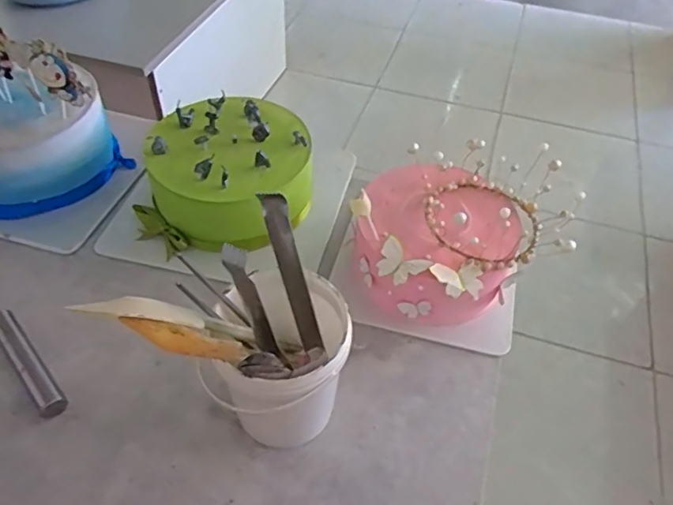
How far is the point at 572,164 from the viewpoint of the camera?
1547 mm

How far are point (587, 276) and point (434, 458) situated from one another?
88.8 cm

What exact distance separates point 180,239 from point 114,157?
178 millimetres

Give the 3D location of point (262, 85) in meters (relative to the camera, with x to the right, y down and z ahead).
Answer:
(-0.216, -0.489, 1.630)

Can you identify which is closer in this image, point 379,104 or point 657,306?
point 657,306

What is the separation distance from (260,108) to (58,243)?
0.296 metres

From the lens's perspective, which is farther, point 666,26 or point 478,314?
point 666,26

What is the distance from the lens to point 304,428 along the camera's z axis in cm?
51.9

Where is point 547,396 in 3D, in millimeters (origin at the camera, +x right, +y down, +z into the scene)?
(430, 295, 1139)

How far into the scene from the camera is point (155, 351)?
573 mm

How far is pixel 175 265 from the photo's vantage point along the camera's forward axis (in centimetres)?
65.4

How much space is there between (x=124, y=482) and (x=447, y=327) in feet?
1.145

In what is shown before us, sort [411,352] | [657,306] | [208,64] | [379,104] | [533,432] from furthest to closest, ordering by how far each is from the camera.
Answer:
1. [379,104]
2. [657,306]
3. [208,64]
4. [533,432]
5. [411,352]

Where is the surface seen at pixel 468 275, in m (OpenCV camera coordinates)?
(0.132, 0.023, 0.555)

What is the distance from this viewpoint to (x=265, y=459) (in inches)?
20.03

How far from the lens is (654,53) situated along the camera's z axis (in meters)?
2.101

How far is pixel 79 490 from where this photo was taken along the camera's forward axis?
0.489 meters

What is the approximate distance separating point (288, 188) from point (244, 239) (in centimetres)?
8.4

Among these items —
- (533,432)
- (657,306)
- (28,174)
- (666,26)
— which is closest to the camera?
(28,174)

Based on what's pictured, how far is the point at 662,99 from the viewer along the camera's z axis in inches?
82.63

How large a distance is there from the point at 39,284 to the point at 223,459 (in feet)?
1.015

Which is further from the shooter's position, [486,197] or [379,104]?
[379,104]

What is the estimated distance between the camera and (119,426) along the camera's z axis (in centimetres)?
53.0
